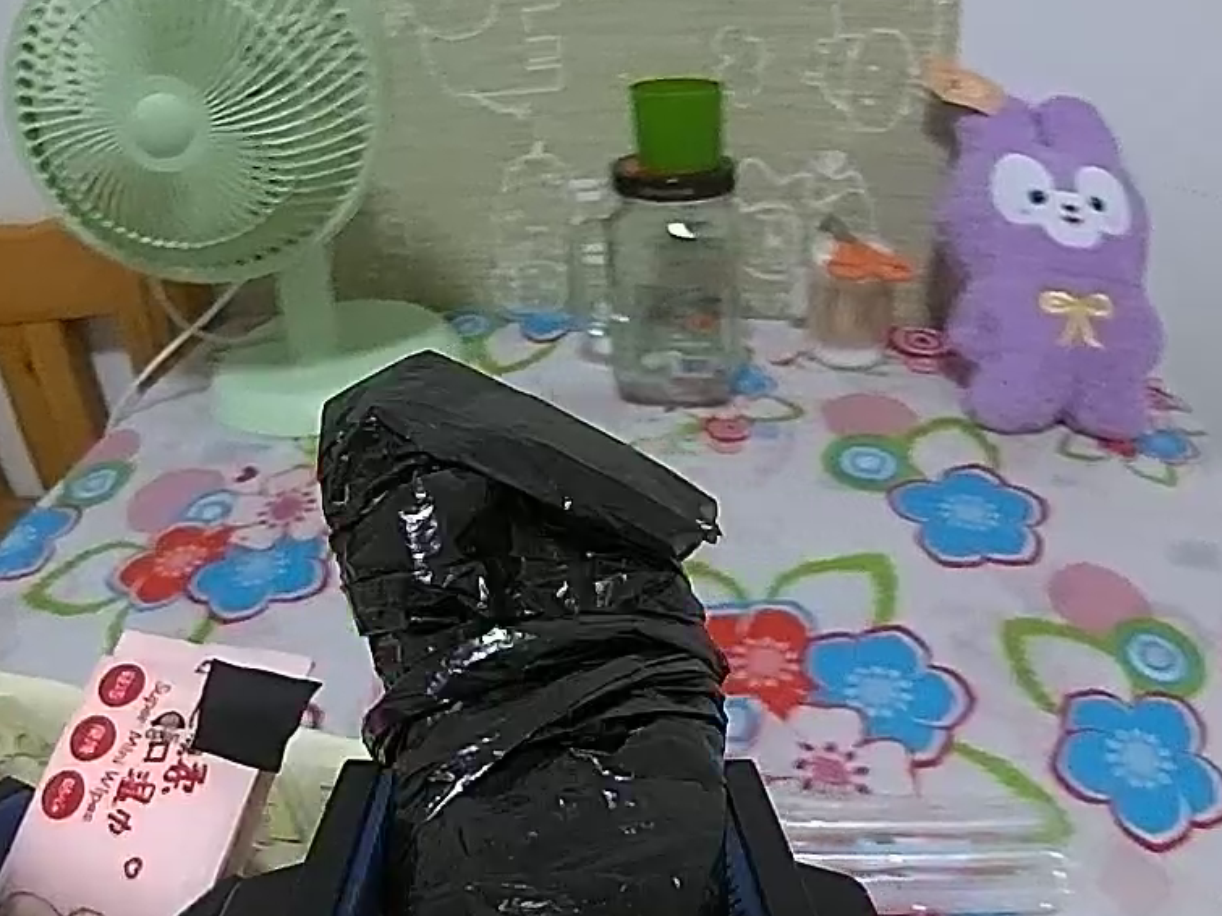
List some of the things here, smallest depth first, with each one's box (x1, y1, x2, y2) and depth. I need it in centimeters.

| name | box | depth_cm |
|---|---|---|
| green plastic cup | [630, 78, 723, 175] | 50.1 |
| purple plush toy | [934, 74, 1162, 440] | 50.6 |
| small glass jar | [609, 159, 745, 406] | 55.1 |
| small glass jar | [806, 231, 913, 369] | 56.6 |

